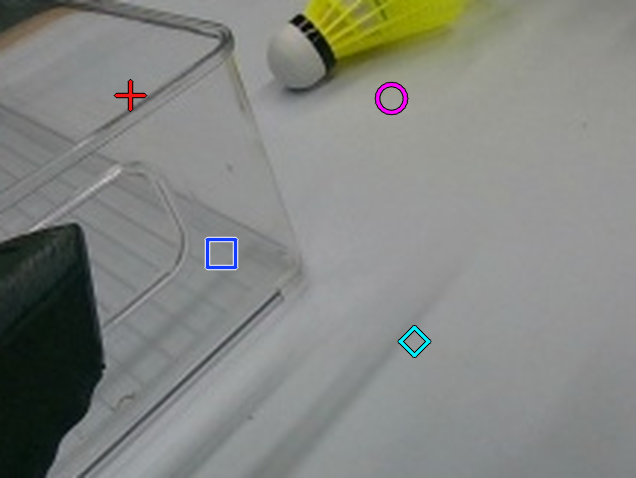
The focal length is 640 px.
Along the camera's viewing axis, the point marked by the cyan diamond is 17.2 cm out.
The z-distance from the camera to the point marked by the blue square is 17.8 cm.
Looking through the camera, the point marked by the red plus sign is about 21.1 cm away.
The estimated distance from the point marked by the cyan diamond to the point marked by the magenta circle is 12.8 cm.
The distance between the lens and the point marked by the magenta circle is 26.6 cm.
